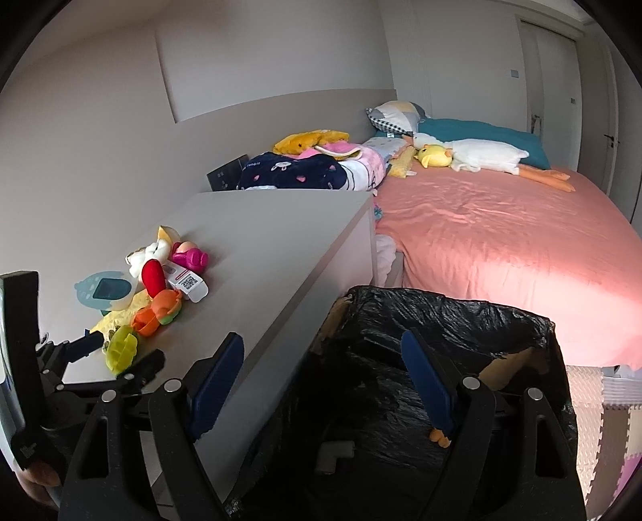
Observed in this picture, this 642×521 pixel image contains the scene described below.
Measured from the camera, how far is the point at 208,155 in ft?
1.947

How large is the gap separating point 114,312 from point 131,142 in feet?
1.398

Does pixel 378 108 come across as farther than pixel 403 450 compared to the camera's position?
Yes

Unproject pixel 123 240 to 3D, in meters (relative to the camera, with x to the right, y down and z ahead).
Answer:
(-0.468, -0.071, 0.434)

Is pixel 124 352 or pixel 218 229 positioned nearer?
pixel 124 352

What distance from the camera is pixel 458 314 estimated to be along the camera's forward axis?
0.290 m

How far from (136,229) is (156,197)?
0.095 m

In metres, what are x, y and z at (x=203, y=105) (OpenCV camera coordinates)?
(-0.339, -0.469, 0.518)

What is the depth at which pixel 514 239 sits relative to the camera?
647 millimetres

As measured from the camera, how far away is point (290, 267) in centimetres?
26.9

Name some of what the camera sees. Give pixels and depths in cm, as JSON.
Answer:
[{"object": "black-lined trash bin", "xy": [461, 320], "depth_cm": 29.0}]

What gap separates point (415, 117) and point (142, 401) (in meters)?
2.017

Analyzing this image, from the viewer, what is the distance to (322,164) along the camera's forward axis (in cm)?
58.8

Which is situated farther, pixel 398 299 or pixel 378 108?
pixel 378 108

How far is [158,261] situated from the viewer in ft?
0.846

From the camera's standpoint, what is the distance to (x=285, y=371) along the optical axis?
0.245m

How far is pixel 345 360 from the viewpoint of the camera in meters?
0.353

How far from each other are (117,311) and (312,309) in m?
0.250
